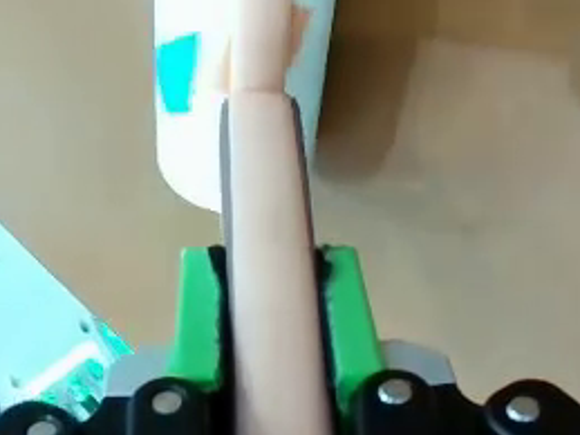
If you stretched a string from the point at <52, 288> straight to the point at <119, 187>, how long would it be in m? Reply in plain English.
The segment joining the point at <52, 288> and the point at <119, 187> has a length of 0.327m.
what is distance of the point at <108, 3> to the camera
(in m) Reply in plain English.
Seen from the camera, the point at <108, 3> lies at a depth of 0.308m.
If I'm looking through this camera, how far away is the point at <43, 178> in m? Reply in plain English.
The scene depth at the point at <43, 178> is 0.424m.
